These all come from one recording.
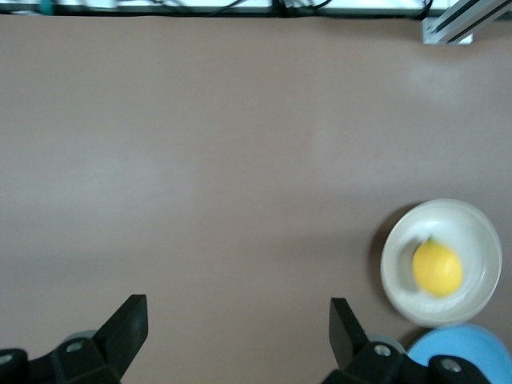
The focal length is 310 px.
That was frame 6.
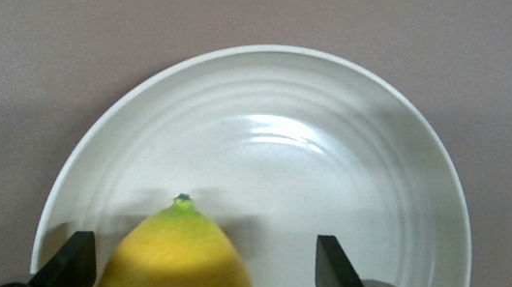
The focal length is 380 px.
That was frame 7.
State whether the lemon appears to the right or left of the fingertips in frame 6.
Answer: right
